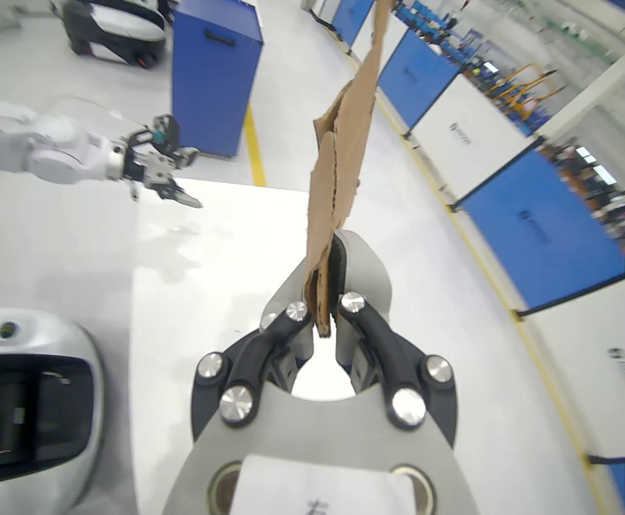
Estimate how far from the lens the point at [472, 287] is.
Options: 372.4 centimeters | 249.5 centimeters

249.5 centimeters

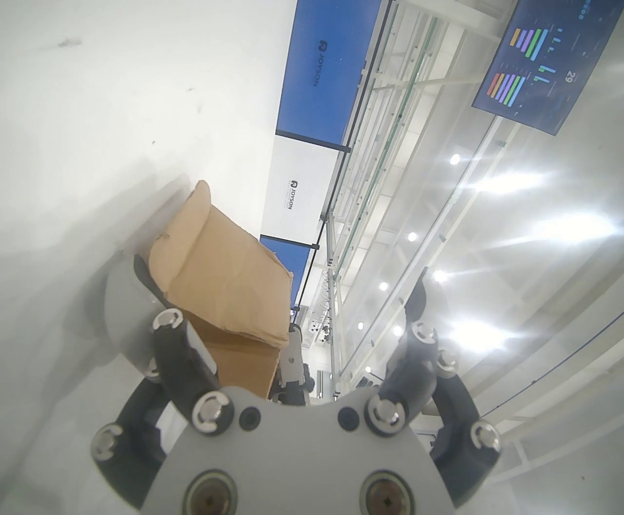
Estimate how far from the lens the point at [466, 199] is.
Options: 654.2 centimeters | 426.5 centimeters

426.5 centimeters

